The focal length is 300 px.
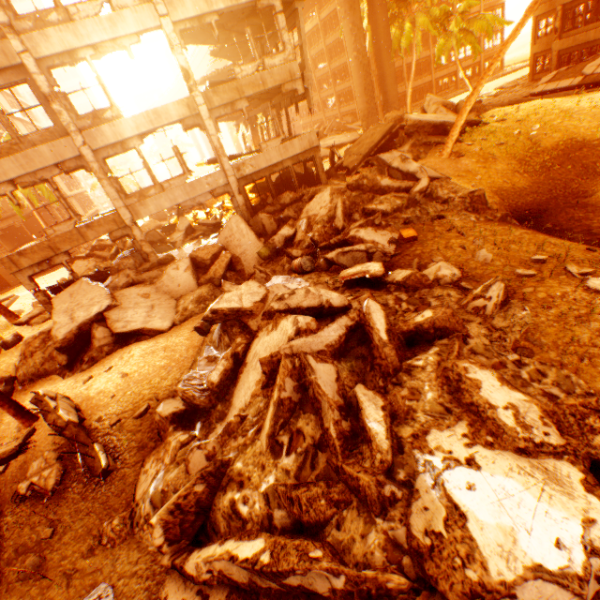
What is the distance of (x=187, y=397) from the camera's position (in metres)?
6.66

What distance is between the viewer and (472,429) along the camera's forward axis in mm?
3990

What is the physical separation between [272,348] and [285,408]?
165cm

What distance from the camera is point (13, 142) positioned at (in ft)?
36.1

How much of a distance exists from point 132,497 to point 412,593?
19.3 ft

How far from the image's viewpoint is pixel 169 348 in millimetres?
10227

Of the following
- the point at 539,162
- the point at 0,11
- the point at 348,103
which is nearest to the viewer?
the point at 0,11

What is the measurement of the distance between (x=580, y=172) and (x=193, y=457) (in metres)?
20.8

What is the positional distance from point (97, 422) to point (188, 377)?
3317 mm

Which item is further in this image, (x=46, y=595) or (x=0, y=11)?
(x=0, y=11)

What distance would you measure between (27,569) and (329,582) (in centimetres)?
570

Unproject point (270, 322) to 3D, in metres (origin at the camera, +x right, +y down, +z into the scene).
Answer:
(-0.67, 0.52, 6.83)

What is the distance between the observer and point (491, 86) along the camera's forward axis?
3816 centimetres

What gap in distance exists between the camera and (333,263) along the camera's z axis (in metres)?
9.98

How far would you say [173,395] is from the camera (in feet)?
27.3

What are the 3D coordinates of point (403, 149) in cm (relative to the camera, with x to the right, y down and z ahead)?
(563, -817, 1630)

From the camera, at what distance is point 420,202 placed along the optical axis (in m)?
11.1

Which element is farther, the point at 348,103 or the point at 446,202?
the point at 348,103

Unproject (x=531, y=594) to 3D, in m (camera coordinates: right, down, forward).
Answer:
(1.95, 2.49, 2.53)

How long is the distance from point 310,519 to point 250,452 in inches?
55.1

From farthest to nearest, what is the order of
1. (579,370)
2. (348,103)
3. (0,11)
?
(348,103) > (0,11) > (579,370)

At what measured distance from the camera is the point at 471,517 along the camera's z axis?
3.00m

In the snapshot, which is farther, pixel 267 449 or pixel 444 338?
pixel 444 338
